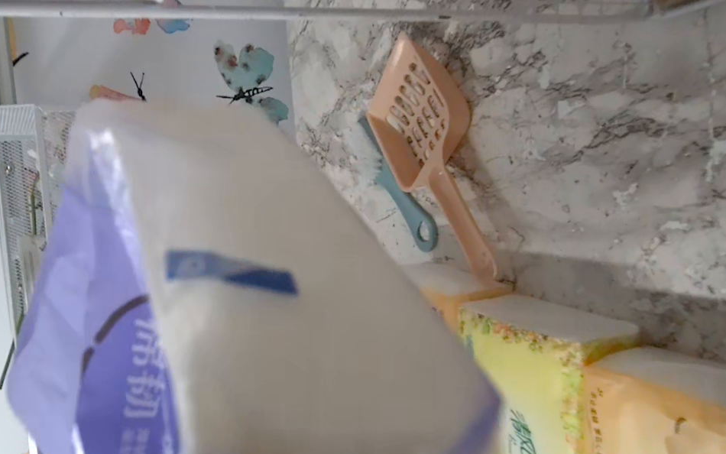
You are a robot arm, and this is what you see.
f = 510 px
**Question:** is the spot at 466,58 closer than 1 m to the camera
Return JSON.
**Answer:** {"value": true}

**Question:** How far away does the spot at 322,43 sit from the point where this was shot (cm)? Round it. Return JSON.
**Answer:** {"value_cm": 62}

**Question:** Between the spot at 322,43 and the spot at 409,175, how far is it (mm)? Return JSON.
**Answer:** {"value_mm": 240}

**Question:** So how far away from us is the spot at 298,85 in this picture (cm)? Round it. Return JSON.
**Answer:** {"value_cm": 69}

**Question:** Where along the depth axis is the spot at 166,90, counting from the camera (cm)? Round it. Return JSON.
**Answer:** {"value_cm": 71}

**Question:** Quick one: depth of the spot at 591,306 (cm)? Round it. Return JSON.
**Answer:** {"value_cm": 34}

